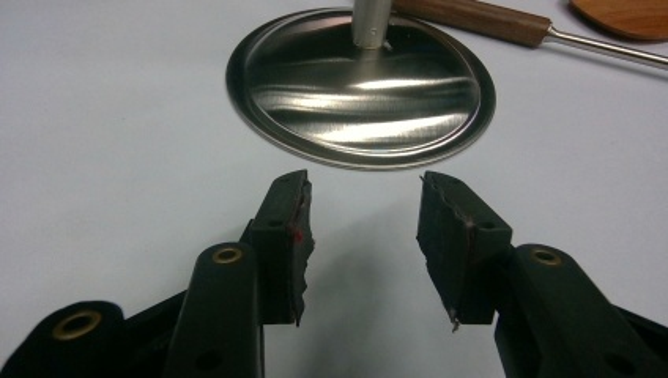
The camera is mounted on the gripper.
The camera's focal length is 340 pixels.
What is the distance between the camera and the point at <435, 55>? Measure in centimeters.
It's roughly 18.1 cm from the lens.

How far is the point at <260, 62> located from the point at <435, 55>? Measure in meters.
0.093 m or so.

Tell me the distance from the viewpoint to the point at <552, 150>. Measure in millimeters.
The point at <552, 150> sits about 162 mm away.

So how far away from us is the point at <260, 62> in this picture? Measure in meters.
Somewhere near 0.180 m.

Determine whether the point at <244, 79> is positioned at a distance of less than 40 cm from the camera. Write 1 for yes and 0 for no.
1

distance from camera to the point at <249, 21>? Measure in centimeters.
21.7 cm.

